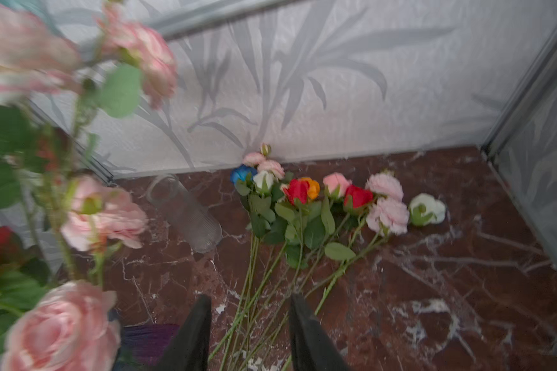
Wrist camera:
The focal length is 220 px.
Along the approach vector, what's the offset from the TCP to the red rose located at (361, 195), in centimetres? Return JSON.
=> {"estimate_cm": 32.9}
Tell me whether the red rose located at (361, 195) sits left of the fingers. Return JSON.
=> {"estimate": false}
